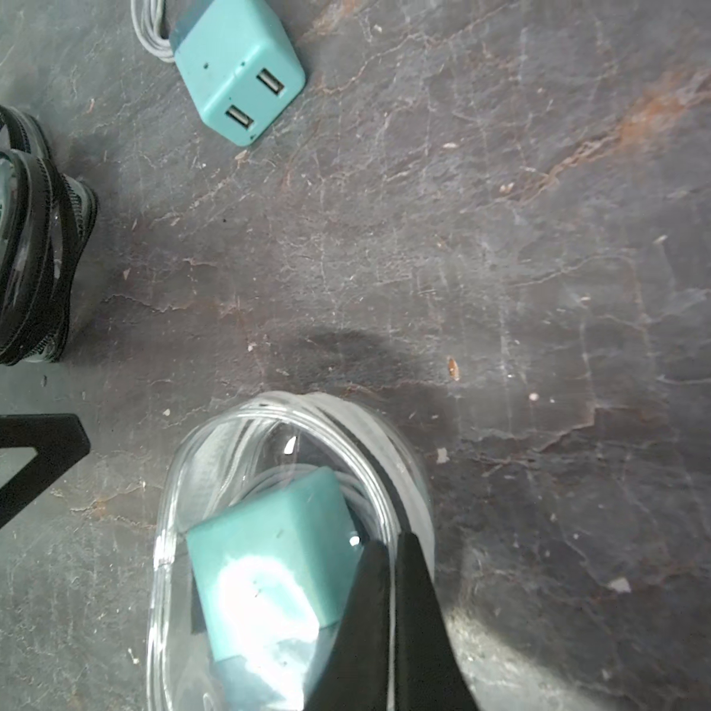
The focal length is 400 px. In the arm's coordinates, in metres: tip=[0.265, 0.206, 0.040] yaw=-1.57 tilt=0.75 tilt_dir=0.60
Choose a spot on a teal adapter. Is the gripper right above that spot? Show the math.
Teal adapter: at (269, 553)
Where the gripper would land: (432, 536)
Error right in the image ≈ -0.029 m
Error up in the image ≈ 0.001 m
Image right, in the arm's axes = (cos(yaw), sin(yaw)) = (cos(-1.57), sin(-1.57)) = (0.001, -1.000)
Image up, in the arm's axes = (-sin(yaw), cos(yaw)) = (1.000, 0.001)
Move = error right × image right + error up × image up = -0.029 × (0.001, -1.000) + 0.001 × (1.000, 0.001) = (0.001, 0.029) m
Target = tip + move = (0.265, 0.206) + (0.001, 0.029) = (0.266, 0.235) m
Distance to move = √(0.001² + 0.029²) = 0.029 m
Lined up (within 0.02 m)? 0.029 ≥ 0.02, so no
